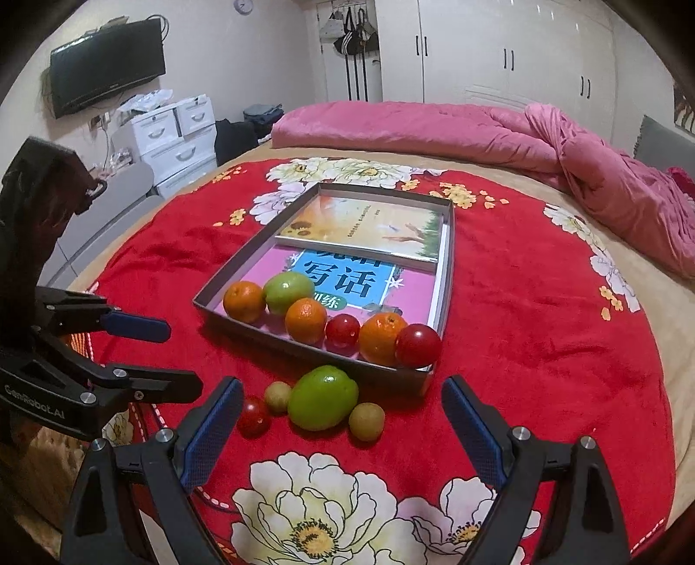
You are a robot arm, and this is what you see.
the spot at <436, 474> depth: 14cm
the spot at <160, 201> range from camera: 103cm
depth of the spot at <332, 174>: 50cm
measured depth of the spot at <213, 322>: 23cm
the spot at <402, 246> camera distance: 30cm
